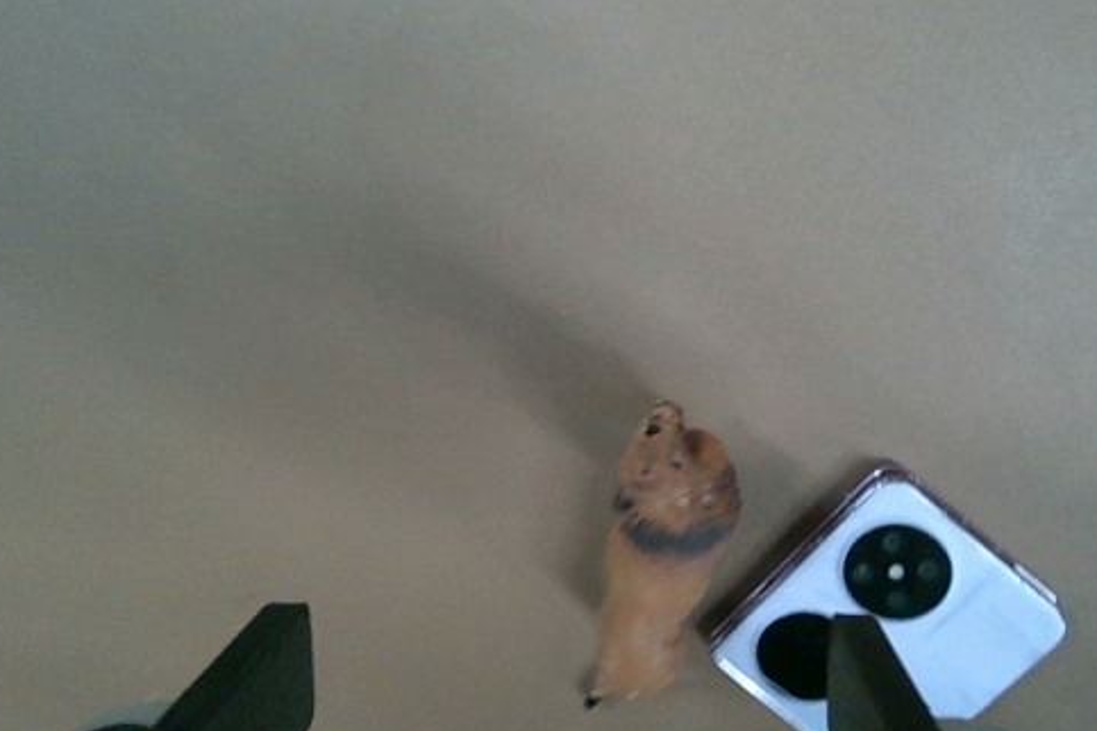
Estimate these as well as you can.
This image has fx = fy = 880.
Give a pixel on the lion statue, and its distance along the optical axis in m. 668,564, 0.224 metres
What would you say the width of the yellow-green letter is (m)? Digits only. Not in the image.
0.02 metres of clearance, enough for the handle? Can't see any handle.
